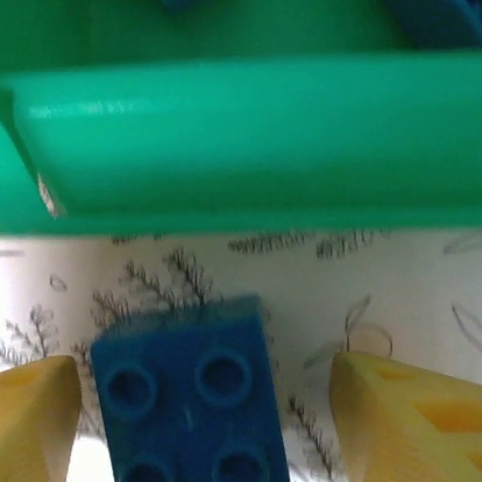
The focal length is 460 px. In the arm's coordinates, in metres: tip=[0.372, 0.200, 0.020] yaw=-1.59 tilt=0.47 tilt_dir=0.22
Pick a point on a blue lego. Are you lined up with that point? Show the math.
Blue lego: pixel (186, 405)
Where the gripper would land: (205, 375)
Error right in the picture ~ -0.001 m
Error up in the picture ~ 0.001 m
Picture right, in the arm's axes = (cos(yaw), sin(yaw)) = (cos(-1.59), sin(-1.59)) = (-0.019, -1.000)
Picture up, in the arm's axes = (-sin(yaw), cos(yaw)) = (1.000, -0.019)
Move = error right * picture right + error up * picture up = -0.001 * (-0.019, -1.000) + 0.001 * (1.000, -0.019) = (0.001, 0.001) m
Goal = tip + move = (0.372, 0.200) + (0.001, 0.001) = (0.373, 0.201) m
Length of the move = sqrt(0.001**2 + 0.001**2) = 0.001 m
Lined up (within 0.02 m)? 0.001 < 0.02, so yes
